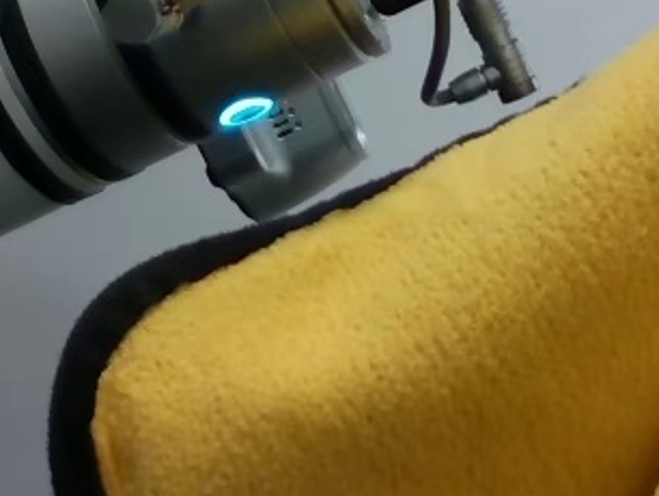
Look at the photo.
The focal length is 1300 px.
the spot at pixel (130, 203) distance from viewpoint = 636 mm
measured depth of the spot at pixel (571, 44) = 697 mm
Euclidean distance the spot at pixel (414, 29) to the spot at pixel (76, 292) = 215 mm
Distance (the spot at pixel (130, 203), the spot at pixel (121, 225)) = 11 mm
the spot at pixel (414, 29) z distance from camera = 663 mm
camera-to-spot at pixel (76, 292) distance = 637 mm
